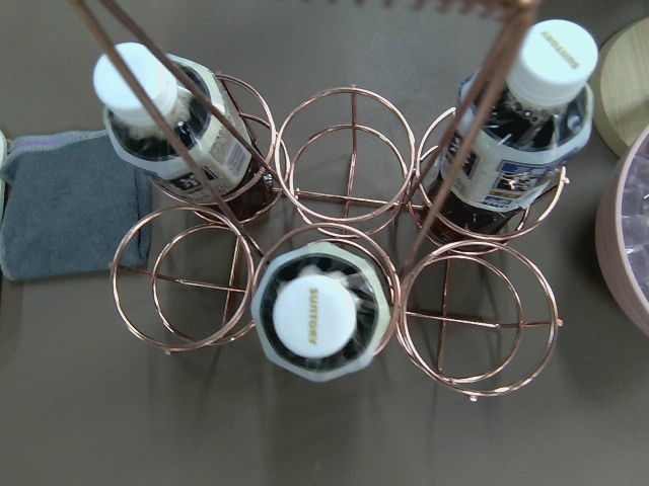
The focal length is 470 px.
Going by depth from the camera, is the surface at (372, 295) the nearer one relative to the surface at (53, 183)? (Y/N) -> Y.
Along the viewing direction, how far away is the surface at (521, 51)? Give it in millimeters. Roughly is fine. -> 185 millimetres.
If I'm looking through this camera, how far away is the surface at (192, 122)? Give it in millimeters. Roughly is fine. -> 221 millimetres.
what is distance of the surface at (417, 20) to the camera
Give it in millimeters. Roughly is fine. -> 419 millimetres.
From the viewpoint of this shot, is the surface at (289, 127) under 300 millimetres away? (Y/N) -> N.
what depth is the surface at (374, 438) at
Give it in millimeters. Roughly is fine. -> 364 millimetres.
